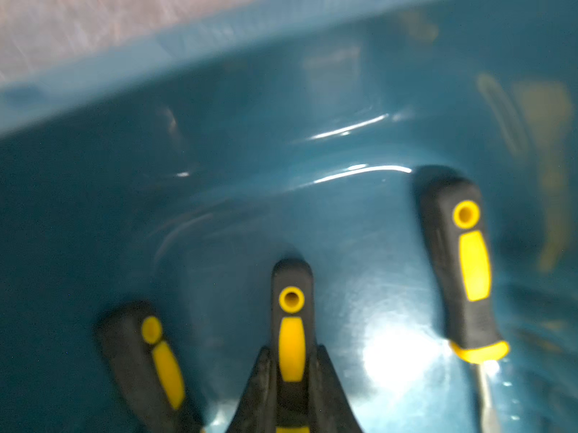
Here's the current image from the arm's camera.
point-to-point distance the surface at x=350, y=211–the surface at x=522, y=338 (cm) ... 7
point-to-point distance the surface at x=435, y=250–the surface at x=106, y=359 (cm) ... 12
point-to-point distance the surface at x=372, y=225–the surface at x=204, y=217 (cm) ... 6
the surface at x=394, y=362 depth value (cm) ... 10
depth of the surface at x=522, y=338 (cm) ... 9
